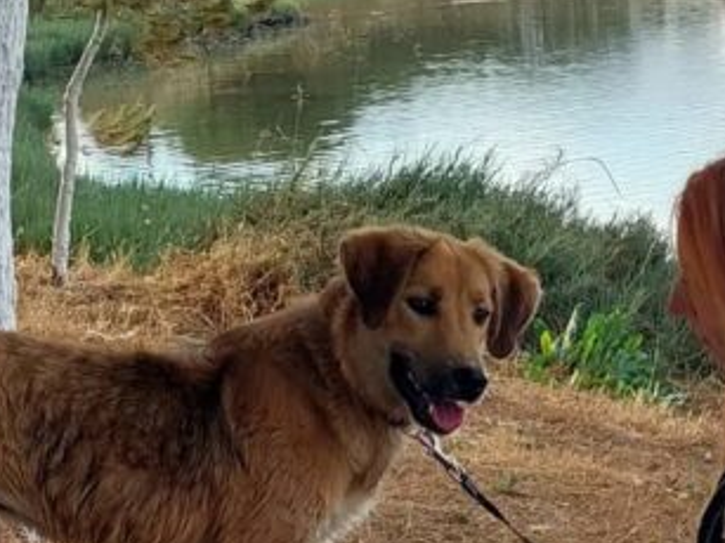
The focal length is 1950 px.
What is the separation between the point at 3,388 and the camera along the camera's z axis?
4.53m

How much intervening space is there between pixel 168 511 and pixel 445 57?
28.5 m

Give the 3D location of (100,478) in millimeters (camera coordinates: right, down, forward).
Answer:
(-632, 501, 4678)

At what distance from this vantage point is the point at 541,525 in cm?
853

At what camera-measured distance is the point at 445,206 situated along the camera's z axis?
16.1 metres

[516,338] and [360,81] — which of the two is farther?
[360,81]

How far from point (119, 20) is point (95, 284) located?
4.16 metres

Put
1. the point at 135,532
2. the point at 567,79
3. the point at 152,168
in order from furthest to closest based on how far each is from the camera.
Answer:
the point at 567,79, the point at 152,168, the point at 135,532

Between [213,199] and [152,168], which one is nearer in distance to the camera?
[213,199]

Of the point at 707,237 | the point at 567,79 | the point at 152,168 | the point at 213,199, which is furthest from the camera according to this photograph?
the point at 567,79

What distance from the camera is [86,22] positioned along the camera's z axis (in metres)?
31.7

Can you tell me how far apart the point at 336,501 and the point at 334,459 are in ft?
0.36

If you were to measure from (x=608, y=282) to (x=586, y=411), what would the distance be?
14.5 ft

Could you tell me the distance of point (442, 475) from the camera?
30.5ft

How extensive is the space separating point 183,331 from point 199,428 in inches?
293

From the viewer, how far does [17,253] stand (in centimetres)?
1393

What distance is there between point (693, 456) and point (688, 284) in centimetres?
756

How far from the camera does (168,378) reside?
192 inches

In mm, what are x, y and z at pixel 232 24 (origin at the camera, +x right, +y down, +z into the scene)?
(-1026, -1956, 15432)

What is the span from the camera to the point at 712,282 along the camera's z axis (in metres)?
3.19

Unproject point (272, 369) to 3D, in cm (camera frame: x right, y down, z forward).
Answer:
(-23, 25, 496)

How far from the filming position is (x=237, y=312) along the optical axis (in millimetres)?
13024

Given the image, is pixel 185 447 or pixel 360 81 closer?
pixel 185 447
